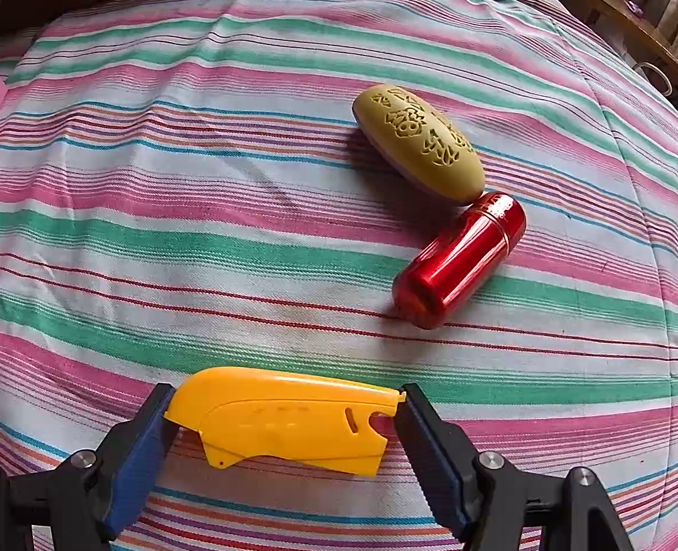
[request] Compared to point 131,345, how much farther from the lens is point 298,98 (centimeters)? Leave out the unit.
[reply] 6.5
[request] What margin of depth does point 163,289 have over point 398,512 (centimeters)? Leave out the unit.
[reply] 2.2
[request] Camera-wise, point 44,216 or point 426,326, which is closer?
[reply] point 426,326
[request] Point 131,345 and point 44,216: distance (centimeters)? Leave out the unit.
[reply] 10.5
